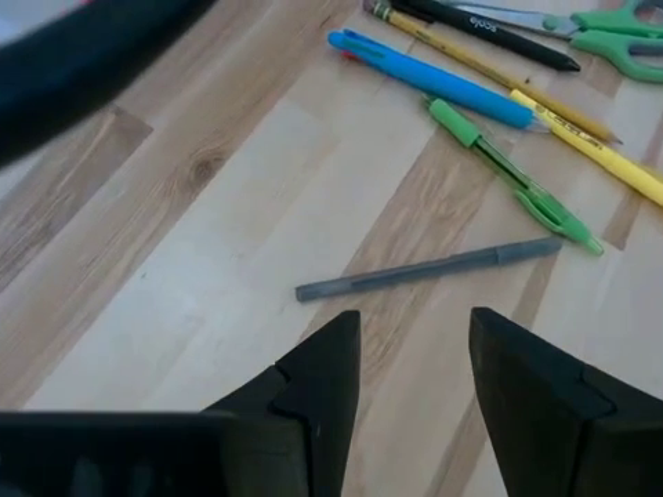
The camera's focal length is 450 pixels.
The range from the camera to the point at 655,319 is 9.4 inches.
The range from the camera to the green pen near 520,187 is 10.1 inches.
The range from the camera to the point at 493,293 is 9.4 inches.
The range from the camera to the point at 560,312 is 9.4 inches.
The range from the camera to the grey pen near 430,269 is 9.4 inches.
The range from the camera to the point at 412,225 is 9.8 inches.
